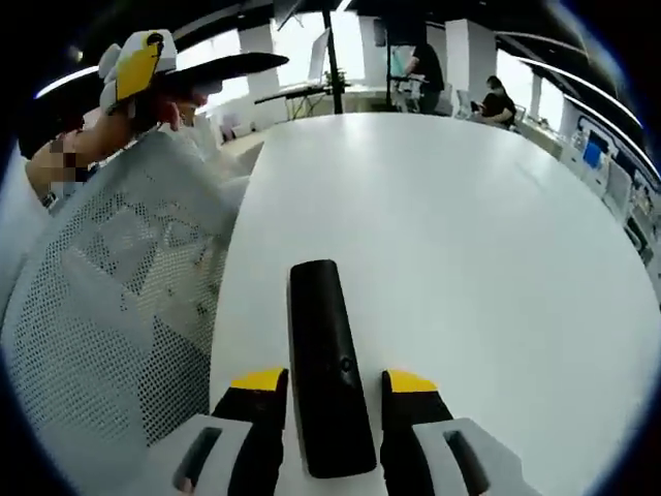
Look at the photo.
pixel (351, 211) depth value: 0.23 m.
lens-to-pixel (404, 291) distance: 0.16 m.
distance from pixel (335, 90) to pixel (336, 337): 0.94 m.
